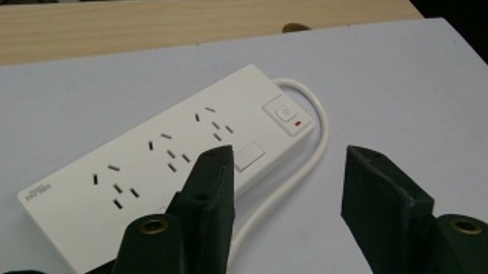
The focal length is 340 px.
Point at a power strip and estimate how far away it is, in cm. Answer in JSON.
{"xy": [117, 187], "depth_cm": 22.1}
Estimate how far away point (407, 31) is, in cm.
44.8
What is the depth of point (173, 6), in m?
0.38
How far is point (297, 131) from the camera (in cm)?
28.1
